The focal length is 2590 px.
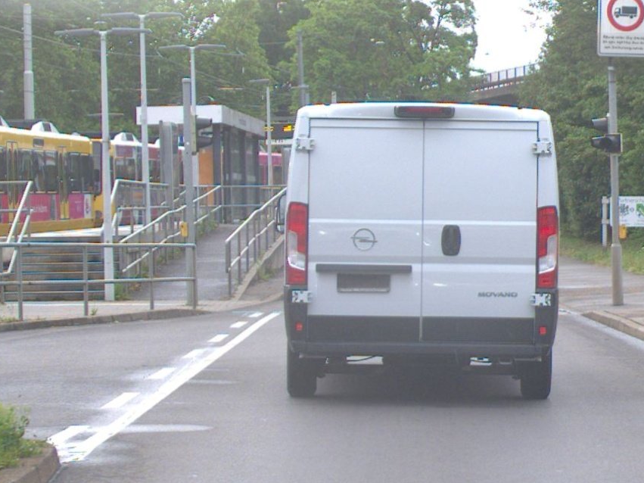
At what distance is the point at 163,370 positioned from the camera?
2086cm

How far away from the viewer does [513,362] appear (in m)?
19.1

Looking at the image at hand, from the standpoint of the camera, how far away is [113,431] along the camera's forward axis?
15629 millimetres

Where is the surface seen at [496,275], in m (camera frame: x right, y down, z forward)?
(1.23, 0.24, 18.31)

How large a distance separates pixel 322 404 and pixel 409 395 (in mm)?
975

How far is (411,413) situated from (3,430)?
4.64 m

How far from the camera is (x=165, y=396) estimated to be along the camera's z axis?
18340 mm

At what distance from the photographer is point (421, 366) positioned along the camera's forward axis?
62.0 feet

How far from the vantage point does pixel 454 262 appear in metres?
18.3

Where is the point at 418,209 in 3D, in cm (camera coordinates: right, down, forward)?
(68, -23, 1832)

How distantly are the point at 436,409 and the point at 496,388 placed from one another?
54.2 inches

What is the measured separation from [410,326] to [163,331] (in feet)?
28.6

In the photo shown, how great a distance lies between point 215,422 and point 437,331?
2501mm

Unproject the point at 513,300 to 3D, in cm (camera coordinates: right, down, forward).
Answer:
(135, 41, 1830)

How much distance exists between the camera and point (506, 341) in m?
18.2

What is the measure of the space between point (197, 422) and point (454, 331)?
262 centimetres

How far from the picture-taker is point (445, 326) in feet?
60.2

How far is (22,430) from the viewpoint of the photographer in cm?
1347
